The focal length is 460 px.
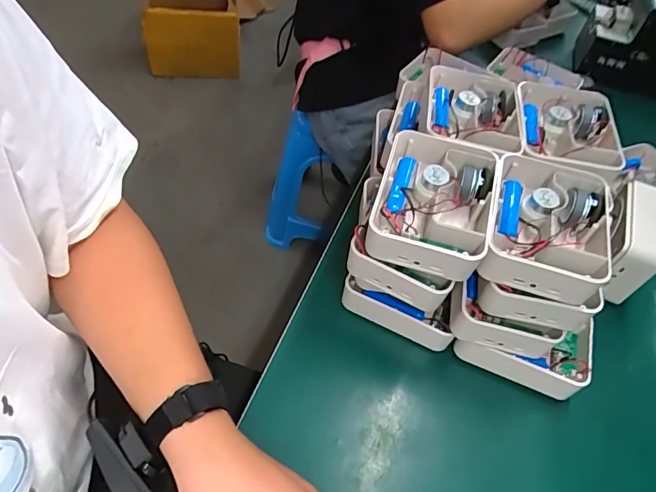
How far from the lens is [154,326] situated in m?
0.389

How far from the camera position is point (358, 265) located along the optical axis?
42.8 centimetres

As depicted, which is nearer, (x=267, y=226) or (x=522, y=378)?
(x=522, y=378)

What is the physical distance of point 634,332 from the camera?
0.540m

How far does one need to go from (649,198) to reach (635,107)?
0.445m

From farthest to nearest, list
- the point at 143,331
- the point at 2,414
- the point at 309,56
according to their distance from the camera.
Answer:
the point at 309,56 > the point at 143,331 > the point at 2,414

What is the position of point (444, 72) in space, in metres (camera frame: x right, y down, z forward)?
(0.128, -0.192, 0.514)

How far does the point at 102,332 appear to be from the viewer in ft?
1.289

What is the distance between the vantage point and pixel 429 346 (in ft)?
1.625

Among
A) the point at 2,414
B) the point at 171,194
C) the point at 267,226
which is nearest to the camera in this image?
the point at 2,414

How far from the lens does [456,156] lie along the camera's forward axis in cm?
43.1

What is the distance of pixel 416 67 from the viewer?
2.327 ft

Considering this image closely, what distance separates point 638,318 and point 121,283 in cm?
57.0

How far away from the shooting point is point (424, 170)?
1.379ft

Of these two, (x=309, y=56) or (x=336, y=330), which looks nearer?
(x=336, y=330)

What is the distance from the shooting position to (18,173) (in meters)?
0.300

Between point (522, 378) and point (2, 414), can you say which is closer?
point (2, 414)

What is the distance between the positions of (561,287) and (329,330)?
0.252 meters

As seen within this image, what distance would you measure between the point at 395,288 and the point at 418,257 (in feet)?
0.161

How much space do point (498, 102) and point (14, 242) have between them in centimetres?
46.7

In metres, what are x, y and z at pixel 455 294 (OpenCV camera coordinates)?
(0.119, 0.045, 0.433)

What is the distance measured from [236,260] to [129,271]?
47.65 inches

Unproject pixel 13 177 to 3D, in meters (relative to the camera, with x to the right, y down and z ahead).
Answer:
(-0.199, -0.044, 0.294)
